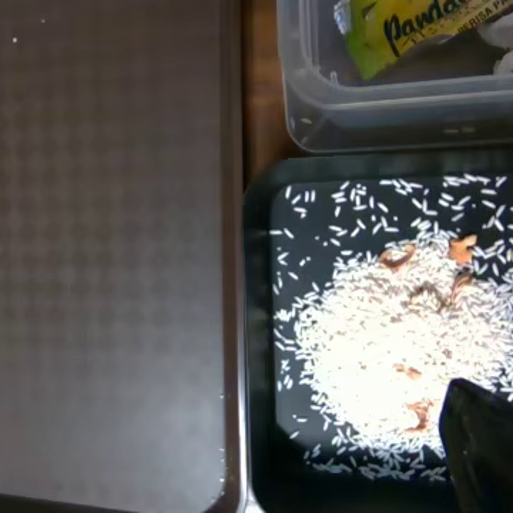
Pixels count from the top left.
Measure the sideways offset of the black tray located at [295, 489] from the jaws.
52 mm right.
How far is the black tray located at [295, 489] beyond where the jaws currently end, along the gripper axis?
~114 mm.
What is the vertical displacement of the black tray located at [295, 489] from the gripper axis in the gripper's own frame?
163 mm down.
